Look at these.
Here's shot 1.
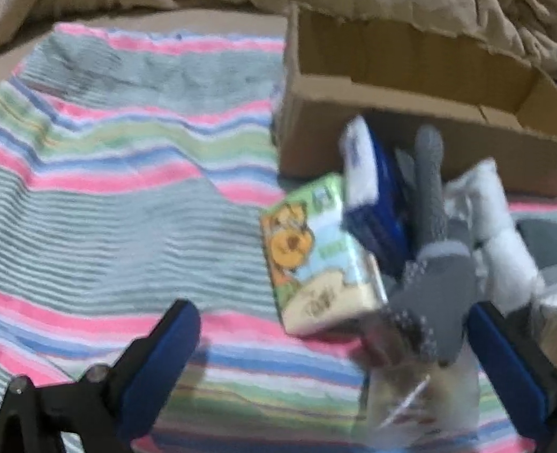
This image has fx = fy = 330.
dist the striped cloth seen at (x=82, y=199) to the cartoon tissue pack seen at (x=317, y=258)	165 mm.
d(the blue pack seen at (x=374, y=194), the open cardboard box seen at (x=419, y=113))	60 mm.
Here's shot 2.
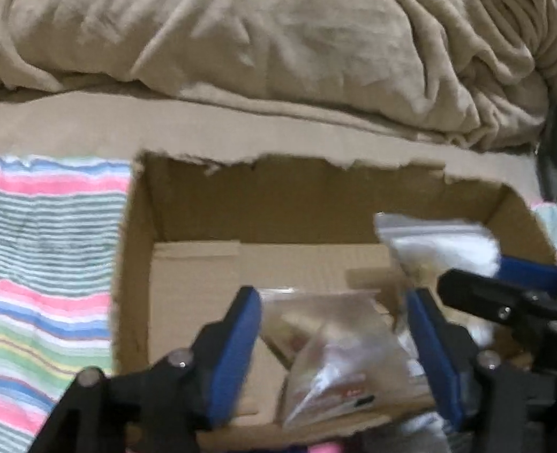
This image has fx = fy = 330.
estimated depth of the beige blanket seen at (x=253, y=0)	275 mm.
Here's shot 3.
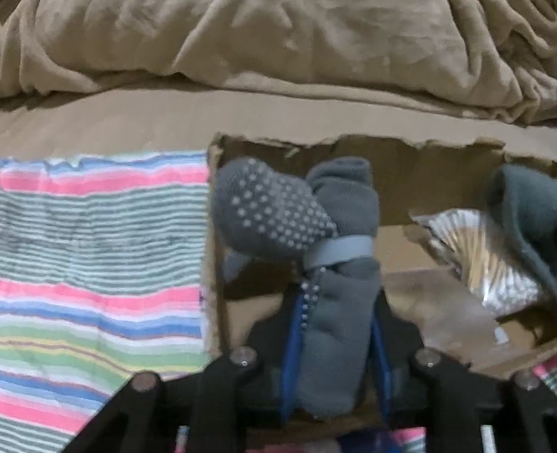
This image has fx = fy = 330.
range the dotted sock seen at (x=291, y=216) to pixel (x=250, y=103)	265 mm.
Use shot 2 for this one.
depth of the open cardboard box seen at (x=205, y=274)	183 mm.
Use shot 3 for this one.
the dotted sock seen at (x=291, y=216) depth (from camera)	91 mm.
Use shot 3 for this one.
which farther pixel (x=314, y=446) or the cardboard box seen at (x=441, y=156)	The cardboard box seen at (x=441, y=156).
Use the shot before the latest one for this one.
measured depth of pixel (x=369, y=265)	213 mm.
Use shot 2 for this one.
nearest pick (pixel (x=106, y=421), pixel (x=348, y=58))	Pixel (x=106, y=421).
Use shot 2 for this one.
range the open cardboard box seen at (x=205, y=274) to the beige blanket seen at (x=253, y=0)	269 mm.
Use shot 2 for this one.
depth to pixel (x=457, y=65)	339 mm.
